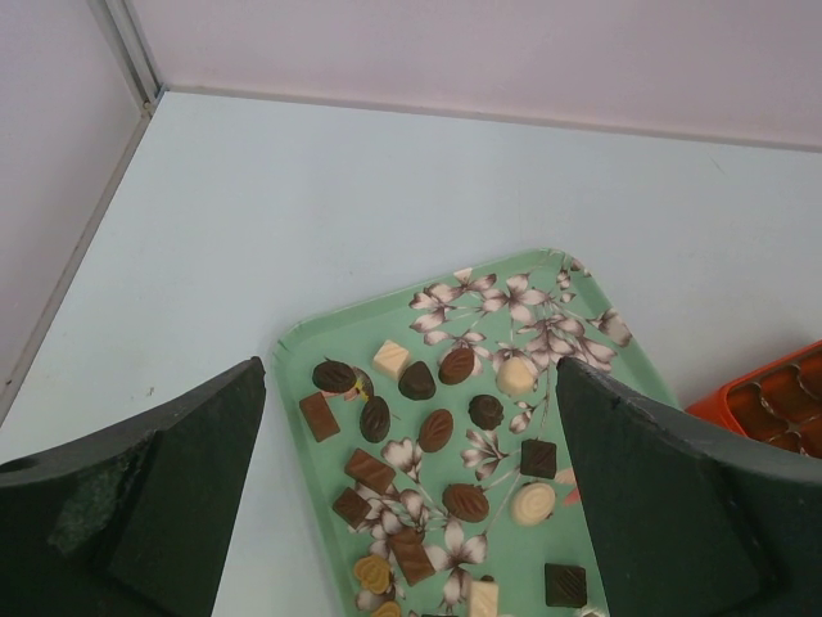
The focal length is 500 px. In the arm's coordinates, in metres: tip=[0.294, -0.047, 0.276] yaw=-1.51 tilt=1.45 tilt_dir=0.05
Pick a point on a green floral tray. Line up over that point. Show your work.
Green floral tray: at (532, 305)
Where the gripper would land: (391, 525)
Offset right in the picture ≈ 0.129 m
Offset up in the picture ≈ 0.195 m
Picture right, in the arm's axes = (cos(yaw), sin(yaw)) = (cos(-1.51), sin(-1.51)) = (0.061, -0.998)
Picture up, in the arm's axes = (-sin(yaw), cos(yaw)) = (0.998, 0.061)
Move = offset right * picture right + offset up * picture up = 0.129 * (0.061, -0.998) + 0.195 * (0.998, 0.061) = (0.202, -0.117) m
Target = tip + move = (0.294, -0.047) + (0.202, -0.117) = (0.496, -0.164) m
Length of the move = sqrt(0.202^2 + (-0.117)^2) = 0.233 m
Lined up already (within 0.02 m)? 0.233 >= 0.02, so no
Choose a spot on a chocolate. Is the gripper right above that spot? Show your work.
Chocolate: at (317, 414)
Where the gripper would land: (391, 525)
Offset right in the picture ≈ -0.059 m
Offset up in the picture ≈ 0.080 m
Picture right, in the arm's axes = (cos(yaw), sin(yaw)) = (cos(-1.51), sin(-1.51)) = (0.061, -0.998)
Picture up, in the arm's axes = (-sin(yaw), cos(yaw)) = (0.998, 0.061)
Move = offset right * picture right + offset up * picture up = -0.059 * (0.061, -0.998) + 0.080 * (0.998, 0.061) = (0.076, 0.064) m
Target = tip + move = (0.294, -0.047) + (0.076, 0.064) = (0.370, 0.017) m
Length of the move = sqrt(0.076^2 + 0.064^2) = 0.099 m
Lined up (within 0.02 m)? 0.099 >= 0.02, so no
